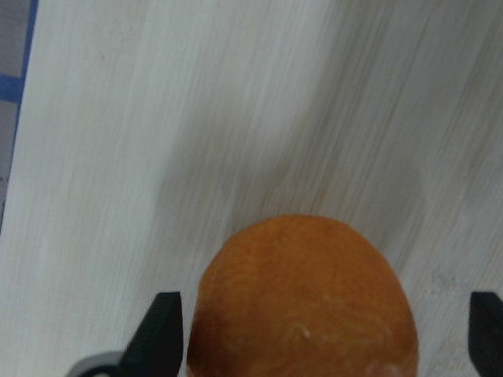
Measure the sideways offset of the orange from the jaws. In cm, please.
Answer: left by 0.8 centimeters
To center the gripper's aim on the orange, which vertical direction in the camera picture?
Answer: up
